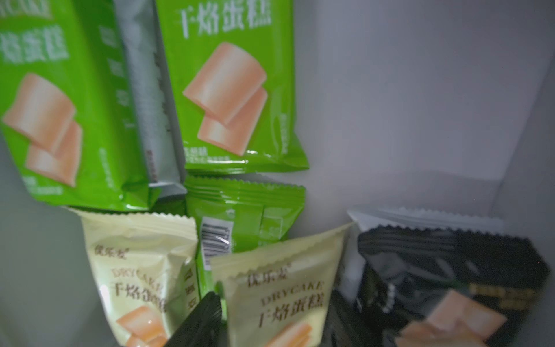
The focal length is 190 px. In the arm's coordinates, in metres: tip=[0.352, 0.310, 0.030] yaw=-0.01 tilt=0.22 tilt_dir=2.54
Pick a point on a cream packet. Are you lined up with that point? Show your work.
Cream packet: at (278, 294)
Where the gripper would land: (275, 291)
Error right in the picture: about 0.005 m
Error up in the picture: about 0.018 m
Picture right, in the arm's axes = (cos(yaw), sin(yaw)) = (cos(-0.01), sin(-0.01)) = (1.000, -0.010)
Picture up, in the arm's axes = (-sin(yaw), cos(yaw)) = (0.010, 1.000)
Move = error right * picture right + error up * picture up = 0.005 * (1.000, -0.010) + 0.018 * (0.010, 1.000) = (0.005, 0.018) m
Target = tip + move = (0.352, 0.310) + (0.005, 0.018) = (0.357, 0.328) m
Distance to move = sqrt(0.005^2 + 0.018^2) = 0.019 m
Lined up (within 0.02 m)? 0.019 < 0.02, so yes
